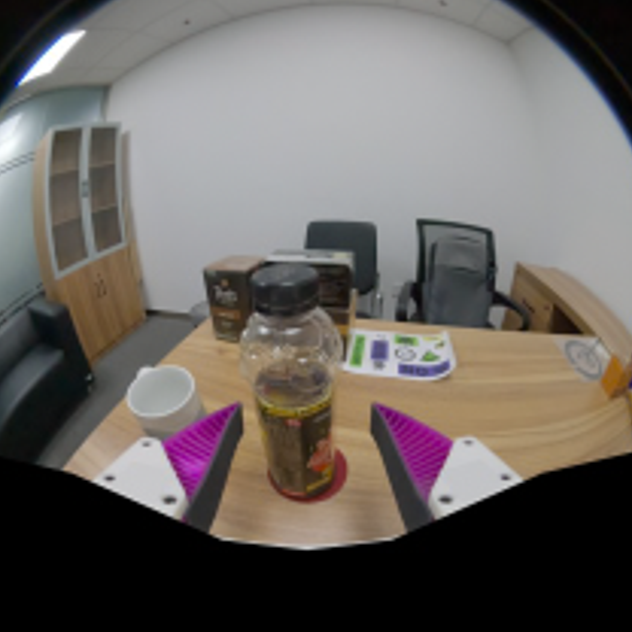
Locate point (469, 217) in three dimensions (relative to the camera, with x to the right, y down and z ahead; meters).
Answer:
(0.936, -0.589, 1.330)

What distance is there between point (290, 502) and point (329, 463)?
0.257 feet

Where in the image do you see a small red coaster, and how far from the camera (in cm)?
[335,481], 25.2 cm

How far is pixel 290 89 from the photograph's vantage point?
3.844ft

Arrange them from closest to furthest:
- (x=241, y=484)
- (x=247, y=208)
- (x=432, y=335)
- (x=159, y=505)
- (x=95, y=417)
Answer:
(x=159, y=505), (x=241, y=484), (x=432, y=335), (x=95, y=417), (x=247, y=208)

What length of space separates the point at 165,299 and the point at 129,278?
40.0 centimetres

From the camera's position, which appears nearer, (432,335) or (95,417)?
(432,335)

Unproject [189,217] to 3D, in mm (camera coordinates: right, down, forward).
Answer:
(-927, -725, 1704)

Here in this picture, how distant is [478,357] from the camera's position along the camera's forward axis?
439 mm

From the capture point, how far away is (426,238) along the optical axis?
3.738 ft

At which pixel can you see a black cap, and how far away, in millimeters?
(287, 290), 133 millimeters

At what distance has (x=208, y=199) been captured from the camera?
1616 millimetres

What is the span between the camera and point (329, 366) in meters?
0.149

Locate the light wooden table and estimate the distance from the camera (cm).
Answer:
(484, 381), 37.9 cm

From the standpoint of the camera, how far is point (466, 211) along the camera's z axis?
1320 millimetres

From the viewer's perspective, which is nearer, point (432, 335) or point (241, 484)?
point (241, 484)

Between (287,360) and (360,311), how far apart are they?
4.765 ft

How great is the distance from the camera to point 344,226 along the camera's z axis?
1.302 m

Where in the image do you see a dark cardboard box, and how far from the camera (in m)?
[229, 302], 0.464 m

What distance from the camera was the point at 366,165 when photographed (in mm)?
1342

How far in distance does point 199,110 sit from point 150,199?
820mm

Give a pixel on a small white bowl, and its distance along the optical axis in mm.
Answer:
[162,393], 295 mm
